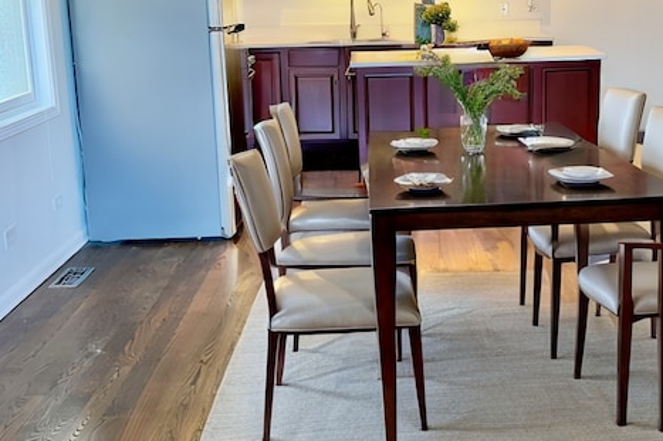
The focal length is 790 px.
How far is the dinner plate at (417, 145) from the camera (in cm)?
323.4
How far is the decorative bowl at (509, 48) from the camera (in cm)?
492.2
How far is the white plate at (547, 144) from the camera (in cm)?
316.6
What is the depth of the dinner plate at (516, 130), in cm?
351.8
